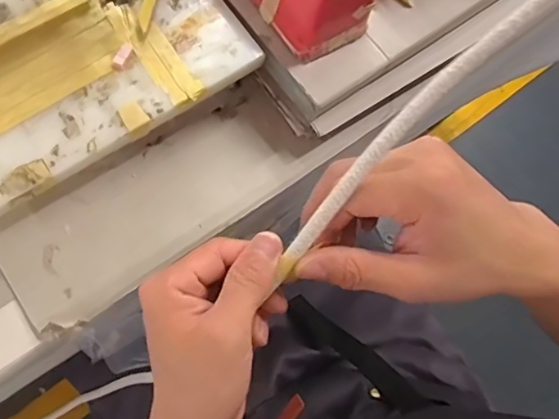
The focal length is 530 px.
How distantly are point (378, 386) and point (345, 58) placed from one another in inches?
12.49

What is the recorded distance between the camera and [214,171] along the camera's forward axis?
1.585 ft

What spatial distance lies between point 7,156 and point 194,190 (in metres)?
0.165

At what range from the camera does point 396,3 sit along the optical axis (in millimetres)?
492

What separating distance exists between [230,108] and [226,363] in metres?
0.294

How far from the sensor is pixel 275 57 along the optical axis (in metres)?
0.460

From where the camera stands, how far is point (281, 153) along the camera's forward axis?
50.5cm

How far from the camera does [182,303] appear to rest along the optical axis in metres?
0.284

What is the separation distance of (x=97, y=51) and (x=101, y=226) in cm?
15.4

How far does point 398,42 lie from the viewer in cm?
48.7

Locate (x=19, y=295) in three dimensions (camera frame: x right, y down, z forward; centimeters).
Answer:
(-22.5, 7.4, 42.2)

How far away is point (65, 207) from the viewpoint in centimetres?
44.9

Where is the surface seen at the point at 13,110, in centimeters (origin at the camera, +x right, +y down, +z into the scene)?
(-22.3, -8.2, 40.1)

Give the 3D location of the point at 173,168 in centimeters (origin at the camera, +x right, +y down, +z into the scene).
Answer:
(-10.1, -3.8, 47.5)

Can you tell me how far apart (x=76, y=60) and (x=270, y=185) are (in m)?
0.206

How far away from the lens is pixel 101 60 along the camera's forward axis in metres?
0.427

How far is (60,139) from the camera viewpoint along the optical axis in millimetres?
403
